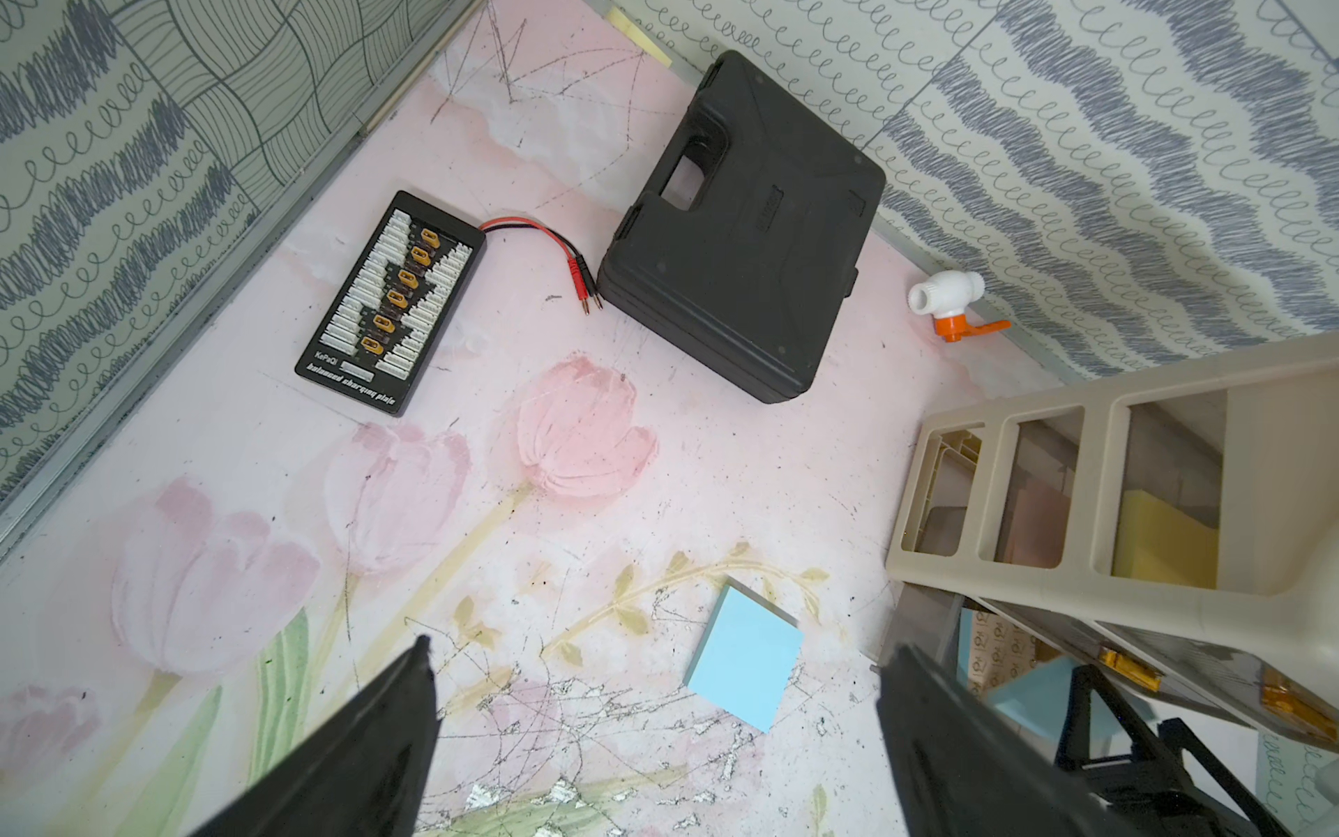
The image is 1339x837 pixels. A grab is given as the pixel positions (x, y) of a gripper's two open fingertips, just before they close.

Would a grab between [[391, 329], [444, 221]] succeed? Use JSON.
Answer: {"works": false, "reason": "finger_hits_object"}

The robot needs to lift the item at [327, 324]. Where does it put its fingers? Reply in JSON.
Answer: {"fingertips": [[337, 275], [462, 333]]}

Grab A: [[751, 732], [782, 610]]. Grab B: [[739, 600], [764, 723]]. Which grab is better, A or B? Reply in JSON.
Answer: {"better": "A", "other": "finger_hits_object"}

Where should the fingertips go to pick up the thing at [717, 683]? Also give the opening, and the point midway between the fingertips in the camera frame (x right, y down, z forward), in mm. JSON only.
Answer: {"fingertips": [[715, 714], [768, 602]], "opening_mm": 89, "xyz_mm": [66, 187, 376]}

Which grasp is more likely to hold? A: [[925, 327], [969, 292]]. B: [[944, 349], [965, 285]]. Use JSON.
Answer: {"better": "B", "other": "slips"}

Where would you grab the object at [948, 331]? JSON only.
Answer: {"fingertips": [[930, 272], [965, 346]]}

